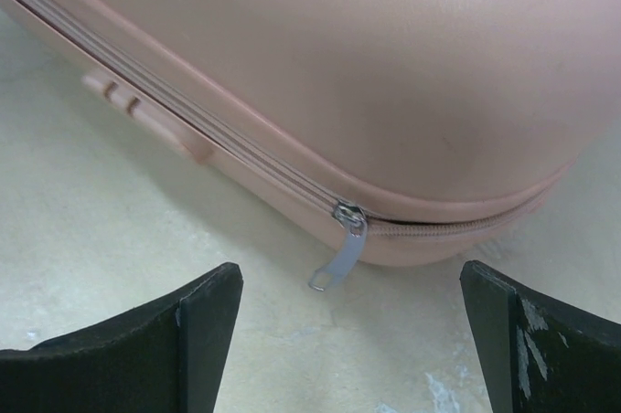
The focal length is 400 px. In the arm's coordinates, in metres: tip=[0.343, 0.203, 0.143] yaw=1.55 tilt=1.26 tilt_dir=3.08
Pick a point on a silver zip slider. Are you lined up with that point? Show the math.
Silver zip slider: at (350, 216)
Spot straight below the gripper: (327, 327)
Error right in the image ≈ -0.001 m
Error up in the image ≈ 0.026 m
Image right, in the arm's axes = (cos(yaw), sin(yaw)) = (cos(1.55), sin(1.55)) = (0.021, 1.000)
Image up, in the arm's axes = (-sin(yaw), cos(yaw)) = (-1.000, 0.021)
Move = error right × image right + error up × image up = -0.001 × (0.021, 1.000) + 0.026 × (-1.000, 0.021) = (-0.026, 0.000) m
Goal = tip + move = (0.343, 0.203) + (-0.026, 0.000) = (0.317, 0.203) m
Length of the move = √((-0.026)² + 0.000²) = 0.026 m
Lined up (within 0.02 m)? 0.026 ≥ 0.02, so no
